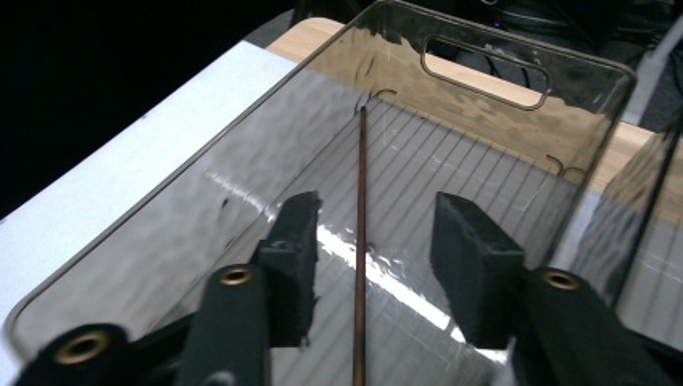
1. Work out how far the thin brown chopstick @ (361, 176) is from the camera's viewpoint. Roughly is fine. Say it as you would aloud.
Two hundred forty millimetres
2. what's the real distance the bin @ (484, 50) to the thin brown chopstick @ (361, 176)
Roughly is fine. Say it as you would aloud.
One hundred nine millimetres
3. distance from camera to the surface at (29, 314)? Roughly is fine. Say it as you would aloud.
One hundred thirty-five millimetres
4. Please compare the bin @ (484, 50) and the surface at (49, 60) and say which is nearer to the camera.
The bin @ (484, 50)
